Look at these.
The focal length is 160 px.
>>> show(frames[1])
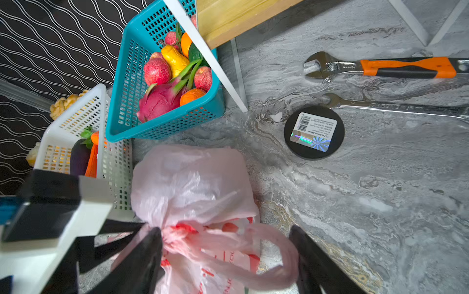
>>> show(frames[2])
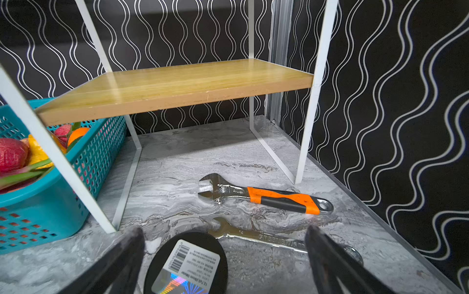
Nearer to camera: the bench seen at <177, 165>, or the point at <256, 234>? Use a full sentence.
Checking the bench seen at <177, 165> against the point at <256, 234>, the one with less depth is the point at <256, 234>.

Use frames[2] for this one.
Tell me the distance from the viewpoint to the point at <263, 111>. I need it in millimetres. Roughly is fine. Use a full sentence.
The camera is separated from the point at <263, 111> by 554 millimetres.

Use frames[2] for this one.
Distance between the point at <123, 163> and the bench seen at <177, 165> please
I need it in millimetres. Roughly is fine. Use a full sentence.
The point at <123, 163> and the bench seen at <177, 165> sit about 119 millimetres from each other.

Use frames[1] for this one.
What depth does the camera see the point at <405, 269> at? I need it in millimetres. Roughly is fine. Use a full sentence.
Measured from the camera, the point at <405, 269> is 185 millimetres away.

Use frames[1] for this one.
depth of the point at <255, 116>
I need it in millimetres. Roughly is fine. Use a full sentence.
In camera coordinates, the point at <255, 116> has a depth of 322 millimetres.

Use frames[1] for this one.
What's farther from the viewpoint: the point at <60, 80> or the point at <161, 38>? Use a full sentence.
Comparing the point at <60, 80> with the point at <161, 38>, the object at greater depth is the point at <60, 80>.

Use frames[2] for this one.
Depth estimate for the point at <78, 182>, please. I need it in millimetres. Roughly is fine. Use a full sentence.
The z-distance from the camera to the point at <78, 182> is 174 millimetres.

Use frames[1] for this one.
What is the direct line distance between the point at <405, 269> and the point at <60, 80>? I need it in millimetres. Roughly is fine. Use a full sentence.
As the crow flies, the point at <405, 269> to the point at <60, 80> is 991 millimetres.

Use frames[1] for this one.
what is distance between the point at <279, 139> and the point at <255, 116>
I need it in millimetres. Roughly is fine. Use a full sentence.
The distance separating the point at <279, 139> and the point at <255, 116> is roughly 65 millimetres.

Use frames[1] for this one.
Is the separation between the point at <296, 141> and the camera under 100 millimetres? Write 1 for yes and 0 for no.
0

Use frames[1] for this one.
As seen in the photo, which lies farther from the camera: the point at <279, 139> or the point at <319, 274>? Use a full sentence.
Comparing how far the point at <279, 139> and the point at <319, 274> are from the camera, the farther is the point at <279, 139>.

